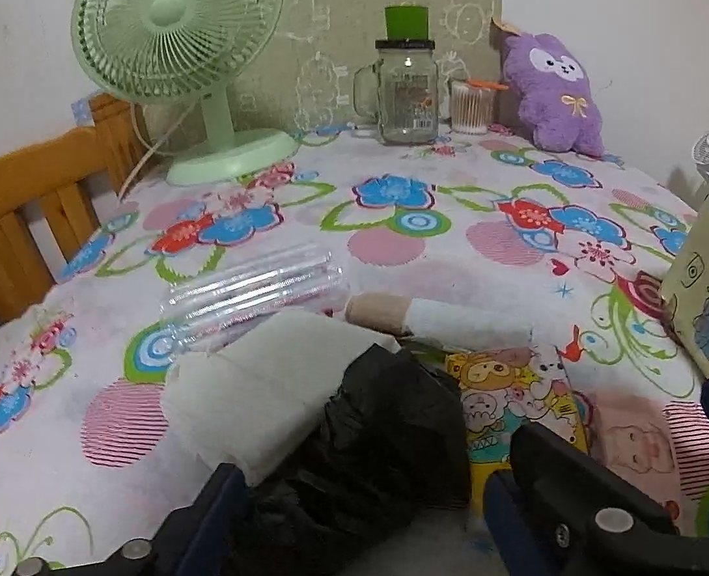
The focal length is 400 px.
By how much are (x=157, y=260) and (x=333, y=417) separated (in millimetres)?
243

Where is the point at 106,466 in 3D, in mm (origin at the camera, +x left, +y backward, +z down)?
(118, -148, 78)

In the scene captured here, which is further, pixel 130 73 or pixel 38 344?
pixel 130 73

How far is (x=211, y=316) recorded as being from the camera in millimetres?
209

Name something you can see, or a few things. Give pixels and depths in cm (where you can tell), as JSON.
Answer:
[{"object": "clear plastic sleeve", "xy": [253, 295]}, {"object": "pink tissue pack", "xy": [634, 438], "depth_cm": 13.1}, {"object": "crumpled black plastic bag", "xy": [364, 450], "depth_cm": 11.5}, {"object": "cartoon-print tissue pack", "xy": [514, 392], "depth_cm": 13.9}]

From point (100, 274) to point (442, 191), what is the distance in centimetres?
30.9

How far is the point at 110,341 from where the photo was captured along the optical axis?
222 millimetres

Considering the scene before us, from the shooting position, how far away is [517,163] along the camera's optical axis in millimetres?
429

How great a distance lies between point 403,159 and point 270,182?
0.15 metres

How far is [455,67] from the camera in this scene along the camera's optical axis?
1.813ft

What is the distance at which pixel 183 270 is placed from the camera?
0.916ft

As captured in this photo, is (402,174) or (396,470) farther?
(402,174)

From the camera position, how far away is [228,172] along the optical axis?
0.44 metres

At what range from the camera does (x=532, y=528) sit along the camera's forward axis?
66mm

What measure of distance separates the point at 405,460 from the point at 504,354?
0.225 feet

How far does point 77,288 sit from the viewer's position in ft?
0.93

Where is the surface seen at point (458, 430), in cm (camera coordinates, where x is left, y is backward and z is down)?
(-3.4, -12.1, 4.5)

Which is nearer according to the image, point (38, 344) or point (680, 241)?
point (38, 344)
